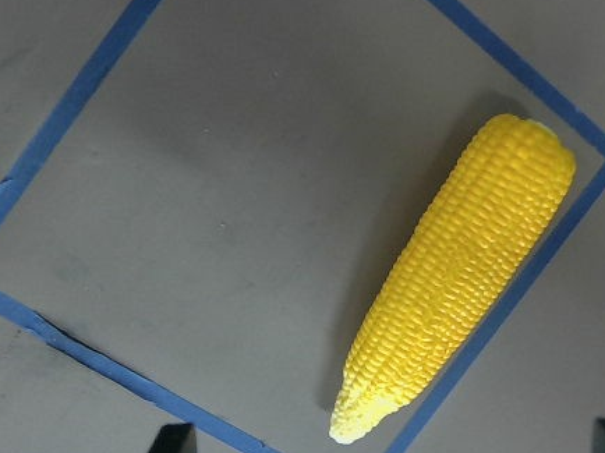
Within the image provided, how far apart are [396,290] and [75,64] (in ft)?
0.582

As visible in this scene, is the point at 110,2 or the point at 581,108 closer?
the point at 110,2

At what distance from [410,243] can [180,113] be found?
0.407 ft

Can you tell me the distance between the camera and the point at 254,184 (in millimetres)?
313

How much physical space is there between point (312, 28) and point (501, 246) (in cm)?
13.3

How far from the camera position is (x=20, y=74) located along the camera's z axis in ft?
0.938

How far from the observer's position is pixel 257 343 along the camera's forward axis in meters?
0.335

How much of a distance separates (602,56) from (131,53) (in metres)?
0.235

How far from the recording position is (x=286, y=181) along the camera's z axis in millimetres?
316

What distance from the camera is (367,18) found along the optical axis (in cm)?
30.2

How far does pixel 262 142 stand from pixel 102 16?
0.294 ft

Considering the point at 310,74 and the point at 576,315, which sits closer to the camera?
the point at 310,74

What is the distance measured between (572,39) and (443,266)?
5.45 inches

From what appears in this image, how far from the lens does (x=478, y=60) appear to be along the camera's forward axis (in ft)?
1.035

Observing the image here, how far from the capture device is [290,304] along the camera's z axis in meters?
0.332

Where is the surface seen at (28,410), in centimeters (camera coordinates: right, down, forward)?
(-13.2, 8.9, 32.4)

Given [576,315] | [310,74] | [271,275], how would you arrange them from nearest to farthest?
[310,74] → [271,275] → [576,315]

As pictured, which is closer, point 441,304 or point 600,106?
point 441,304

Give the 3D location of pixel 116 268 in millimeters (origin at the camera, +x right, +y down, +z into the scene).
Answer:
(-88, 20, 313)

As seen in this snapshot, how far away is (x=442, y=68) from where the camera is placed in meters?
0.314

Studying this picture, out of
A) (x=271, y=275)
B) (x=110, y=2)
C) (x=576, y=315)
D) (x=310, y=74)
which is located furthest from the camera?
(x=576, y=315)

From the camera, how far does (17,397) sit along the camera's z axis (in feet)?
1.054

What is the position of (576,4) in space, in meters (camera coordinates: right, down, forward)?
(0.139, -0.112, 0.315)
